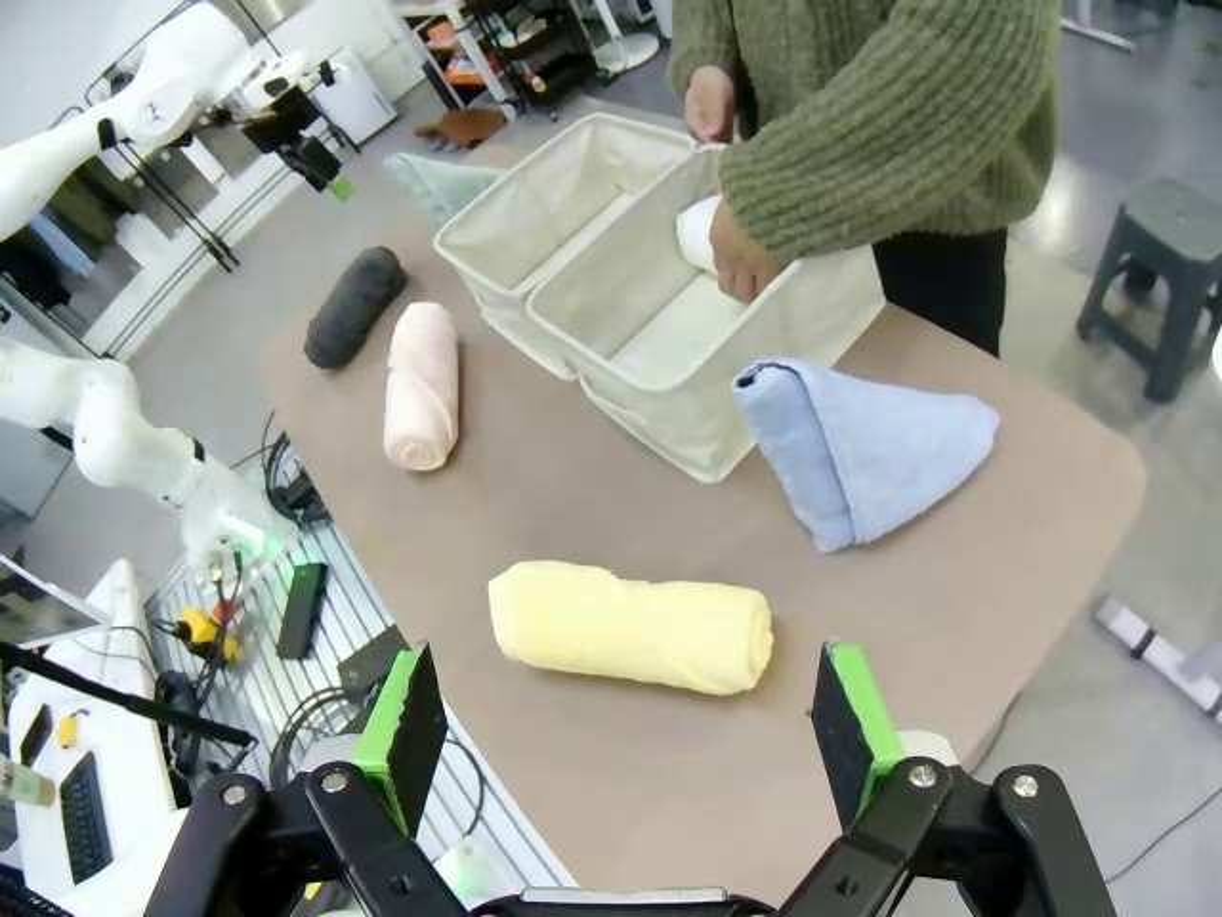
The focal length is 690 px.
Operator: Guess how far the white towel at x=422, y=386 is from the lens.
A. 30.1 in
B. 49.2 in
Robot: A. 30.1 in
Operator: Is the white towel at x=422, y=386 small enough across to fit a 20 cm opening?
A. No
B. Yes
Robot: B. Yes
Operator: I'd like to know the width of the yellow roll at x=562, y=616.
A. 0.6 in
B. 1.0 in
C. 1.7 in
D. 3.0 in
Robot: D. 3.0 in
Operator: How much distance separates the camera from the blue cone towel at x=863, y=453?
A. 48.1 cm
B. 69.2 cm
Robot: A. 48.1 cm
